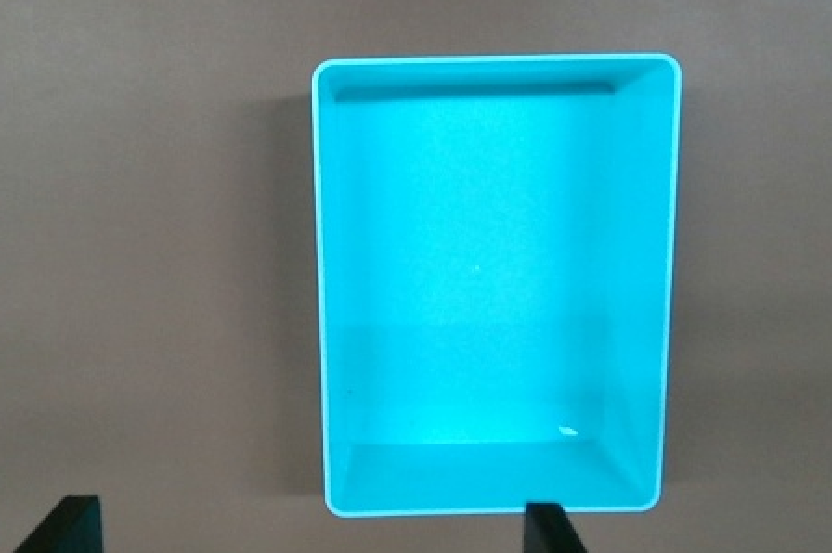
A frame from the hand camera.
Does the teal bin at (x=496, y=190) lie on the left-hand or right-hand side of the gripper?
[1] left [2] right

2

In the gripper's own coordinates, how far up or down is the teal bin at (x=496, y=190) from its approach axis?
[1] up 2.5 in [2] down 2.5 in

1

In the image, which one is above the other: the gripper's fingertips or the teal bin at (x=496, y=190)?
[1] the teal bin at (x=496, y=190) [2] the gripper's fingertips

1

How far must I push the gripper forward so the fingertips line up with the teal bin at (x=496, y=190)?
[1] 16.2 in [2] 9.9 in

1

